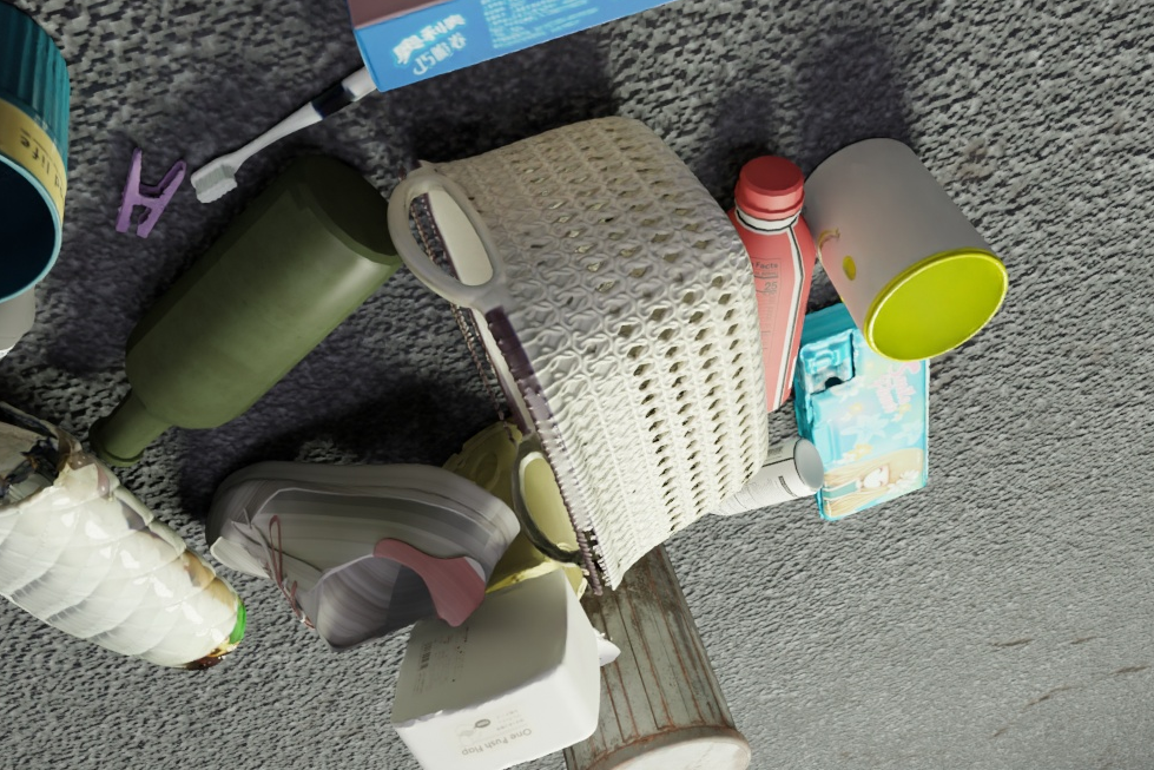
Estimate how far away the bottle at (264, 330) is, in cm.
55.6
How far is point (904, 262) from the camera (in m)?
0.578
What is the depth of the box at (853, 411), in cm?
79.3
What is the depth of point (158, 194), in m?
0.515
